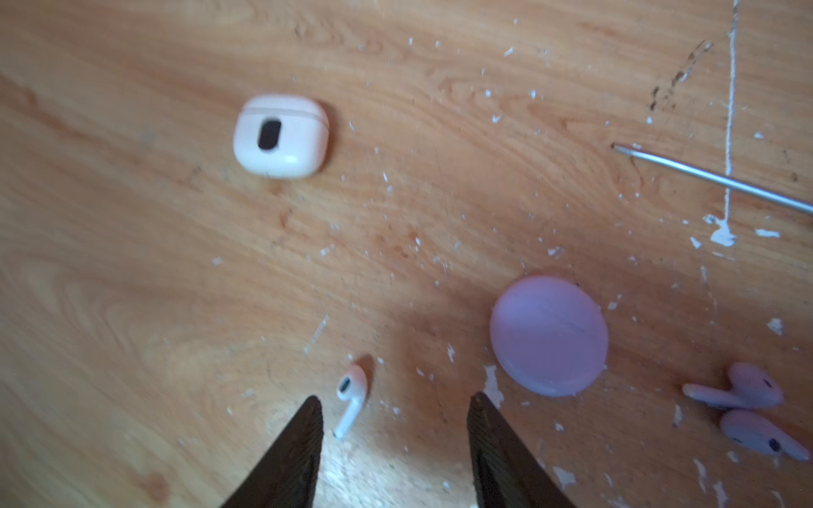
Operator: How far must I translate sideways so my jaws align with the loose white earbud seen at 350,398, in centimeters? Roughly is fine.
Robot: left by 2 cm
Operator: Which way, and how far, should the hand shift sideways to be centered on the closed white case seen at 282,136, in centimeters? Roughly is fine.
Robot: left by 6 cm
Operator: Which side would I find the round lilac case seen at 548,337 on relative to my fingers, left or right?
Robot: right
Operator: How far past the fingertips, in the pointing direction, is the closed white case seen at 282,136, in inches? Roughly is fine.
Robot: 4 in
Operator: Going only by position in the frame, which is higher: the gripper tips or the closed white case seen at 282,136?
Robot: the closed white case seen at 282,136
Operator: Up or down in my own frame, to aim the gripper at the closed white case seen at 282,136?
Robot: up
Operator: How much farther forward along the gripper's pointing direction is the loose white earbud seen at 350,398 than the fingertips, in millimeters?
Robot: 35 mm
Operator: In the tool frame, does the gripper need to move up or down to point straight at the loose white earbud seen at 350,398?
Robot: down
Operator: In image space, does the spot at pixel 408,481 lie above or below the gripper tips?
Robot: below
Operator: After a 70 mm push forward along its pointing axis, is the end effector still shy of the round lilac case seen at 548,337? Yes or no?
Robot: no
